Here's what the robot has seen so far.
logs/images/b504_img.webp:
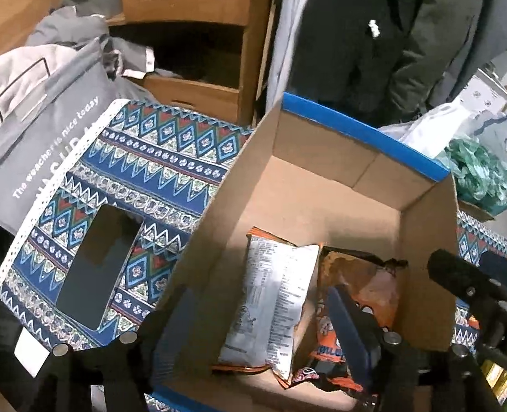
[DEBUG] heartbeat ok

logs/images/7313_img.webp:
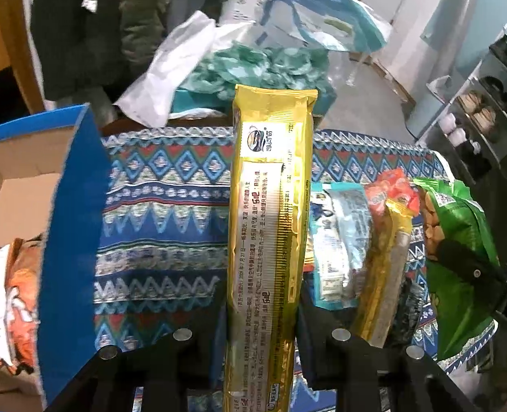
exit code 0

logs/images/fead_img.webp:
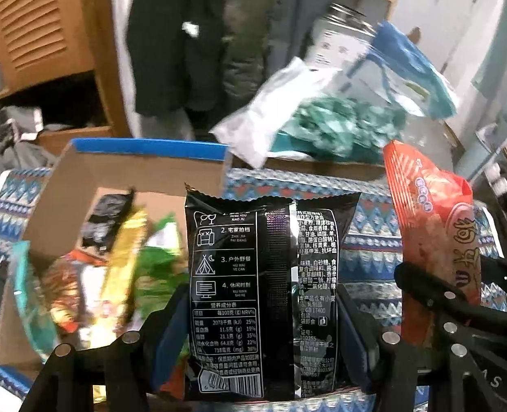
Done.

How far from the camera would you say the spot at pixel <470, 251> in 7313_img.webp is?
11.3 centimeters
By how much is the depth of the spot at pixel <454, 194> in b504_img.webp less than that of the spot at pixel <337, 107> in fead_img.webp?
26.2 centimeters
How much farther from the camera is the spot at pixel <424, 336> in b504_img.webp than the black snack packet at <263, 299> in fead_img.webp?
7.1 centimeters
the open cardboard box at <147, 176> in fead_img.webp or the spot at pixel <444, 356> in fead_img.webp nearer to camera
the spot at pixel <444, 356> in fead_img.webp
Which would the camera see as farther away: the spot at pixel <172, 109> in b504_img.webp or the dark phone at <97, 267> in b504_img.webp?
the spot at pixel <172, 109> in b504_img.webp
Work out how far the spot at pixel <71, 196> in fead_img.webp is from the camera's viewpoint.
28.7 centimeters
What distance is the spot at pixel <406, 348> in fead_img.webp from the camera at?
6.2 centimeters
